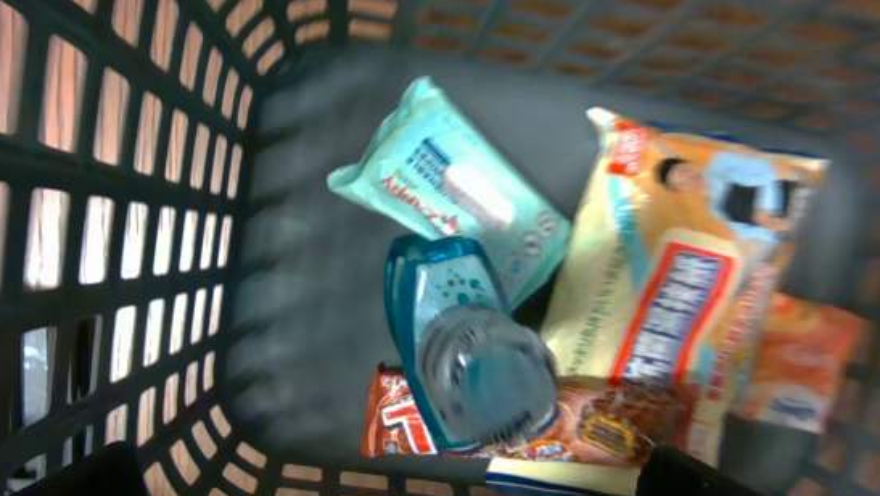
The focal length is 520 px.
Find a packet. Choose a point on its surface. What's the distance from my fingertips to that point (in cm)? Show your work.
Where the fingertips would meet: at (381, 474), depth: about 9.5 cm
Packet: at (431, 176), depth: about 26.1 cm
Forward = object depth - fingertip depth = 26.1 - 9.5 = 16.6 cm
Right of the fingertips: about 2.4 cm
Down from the fingertips: about -9.0 cm
Distance = sqrt(forward^2 + right^2 + down^2) = sqrt(16.6^2 + 2.4^2 + (-9.0)^2) = 19.0 cm
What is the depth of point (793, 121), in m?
0.290
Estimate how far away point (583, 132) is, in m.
0.296
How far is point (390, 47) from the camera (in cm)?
27.4
